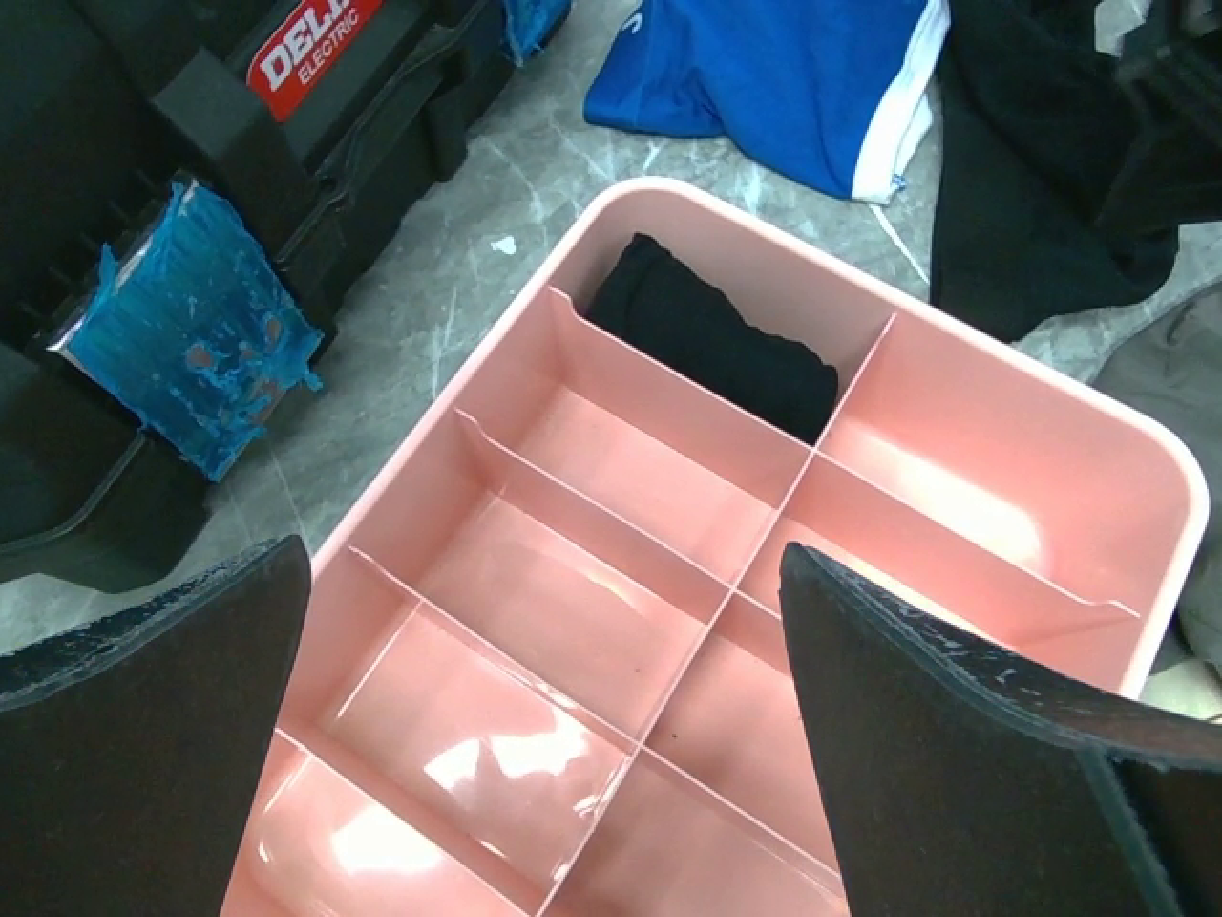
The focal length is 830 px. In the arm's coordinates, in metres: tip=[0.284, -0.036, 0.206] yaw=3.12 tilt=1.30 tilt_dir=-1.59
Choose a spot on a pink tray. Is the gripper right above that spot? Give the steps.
Pink tray: at (539, 759)
Where the gripper would land: (570, 702)
Gap right in the picture: about -0.012 m
Gap up in the picture: about -0.019 m
Picture right, in the arm's axes = (cos(yaw), sin(yaw)) = (cos(3.12), sin(3.12)) = (-1.000, 0.022)
Picture up, in the arm's axes = (-sin(yaw), cos(yaw)) = (-0.022, -1.000)
Move = gap right * picture right + gap up * picture up = -0.012 * (-1.000, 0.022) + (-0.019) * (-0.022, -1.000) = (0.012, 0.019) m
Target = tip + move = (0.284, -0.036) + (0.012, 0.019) = (0.296, -0.017) m
Length of the move = sqrt(0.012^2 + 0.019^2) = 0.022 m
Lined up (within 0.02 m)? 0.022 >= 0.02, so no
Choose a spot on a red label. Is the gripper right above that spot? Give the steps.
Red label: at (293, 62)
Where the gripper would land: (570, 702)
Gap right in the picture: about -0.087 m
Gap up in the picture: about 0.180 m
Picture right, in the arm's axes = (cos(yaw), sin(yaw)) = (cos(3.12), sin(3.12)) = (-1.000, 0.022)
Picture up, in the arm's axes = (-sin(yaw), cos(yaw)) = (-0.022, -1.000)
Move = gap right * picture right + gap up * picture up = -0.087 * (-1.000, 0.022) + 0.180 * (-0.022, -1.000) = (0.083, -0.182) m
Target = tip + move = (0.284, -0.036) + (0.083, -0.182) = (0.367, -0.218) m
Length of the move = sqrt(0.083^2 + (-0.182)^2) = 0.200 m
Lined up (within 0.02 m)? 0.200 >= 0.02, so no
